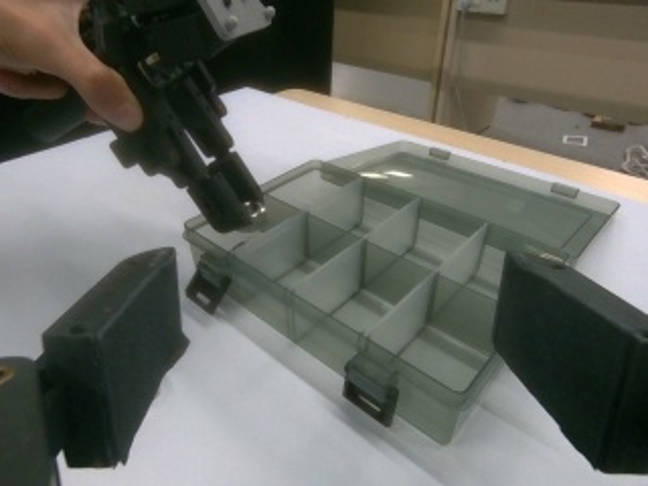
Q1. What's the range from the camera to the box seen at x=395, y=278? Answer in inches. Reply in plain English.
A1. The distance between the lens and the box seen at x=395, y=278 is 10.3 inches.

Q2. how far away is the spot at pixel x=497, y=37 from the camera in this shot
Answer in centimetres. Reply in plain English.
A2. The camera sees the spot at pixel x=497, y=37 at a depth of 154.3 centimetres.

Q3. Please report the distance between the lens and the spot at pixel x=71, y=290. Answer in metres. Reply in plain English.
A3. The camera sees the spot at pixel x=71, y=290 at a depth of 0.286 metres.

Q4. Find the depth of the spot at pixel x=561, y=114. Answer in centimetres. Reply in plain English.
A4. In this image, the depth of the spot at pixel x=561, y=114 is roughly 236.9 centimetres.

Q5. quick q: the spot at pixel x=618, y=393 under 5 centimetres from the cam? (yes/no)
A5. No.

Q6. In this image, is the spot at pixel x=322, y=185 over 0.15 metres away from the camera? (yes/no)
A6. Yes.

